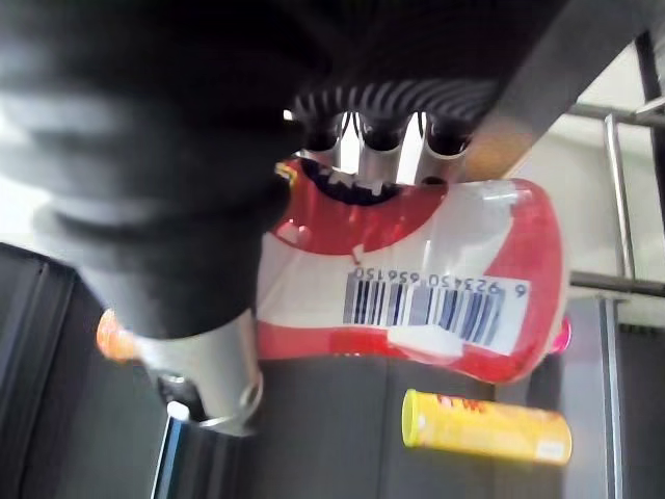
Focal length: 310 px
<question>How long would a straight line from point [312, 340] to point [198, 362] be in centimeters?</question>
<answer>3.2 centimetres</answer>
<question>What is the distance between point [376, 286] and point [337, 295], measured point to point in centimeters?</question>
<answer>1.2 centimetres</answer>
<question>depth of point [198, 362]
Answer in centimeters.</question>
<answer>7.4 centimetres</answer>
